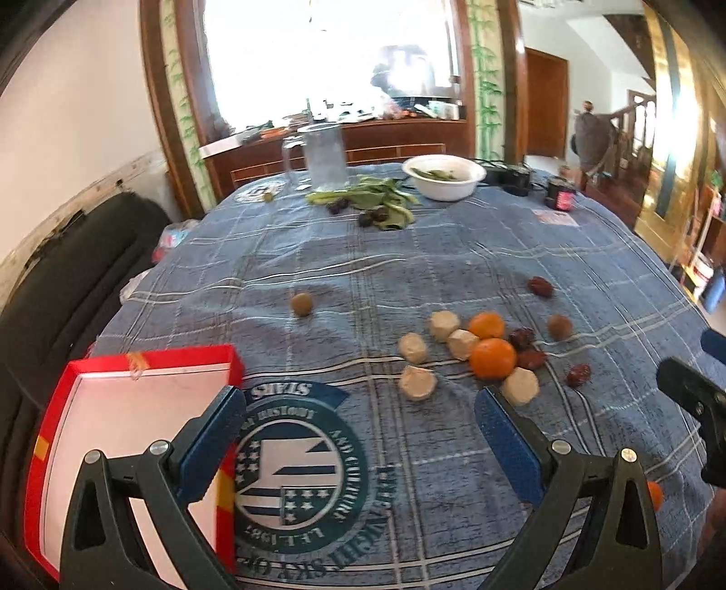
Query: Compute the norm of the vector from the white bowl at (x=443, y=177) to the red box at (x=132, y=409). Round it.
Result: 56 centimetres
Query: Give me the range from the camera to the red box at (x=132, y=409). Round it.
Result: 19 centimetres
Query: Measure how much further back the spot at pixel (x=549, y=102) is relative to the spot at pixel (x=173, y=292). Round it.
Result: 241 centimetres
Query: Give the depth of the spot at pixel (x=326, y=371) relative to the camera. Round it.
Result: 22 centimetres
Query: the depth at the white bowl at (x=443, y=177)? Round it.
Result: 45 centimetres
